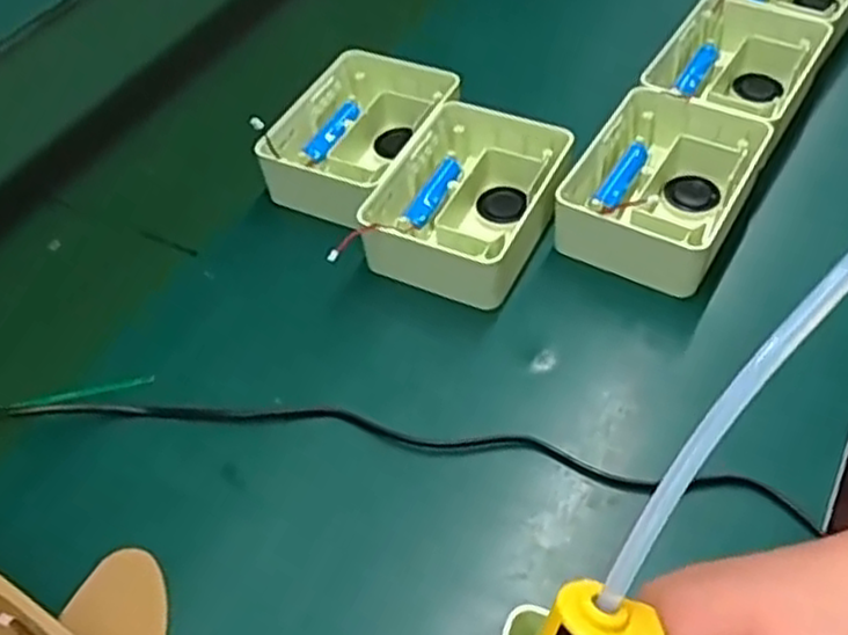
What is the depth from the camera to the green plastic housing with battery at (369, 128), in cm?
63.0
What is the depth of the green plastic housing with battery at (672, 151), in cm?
57.5
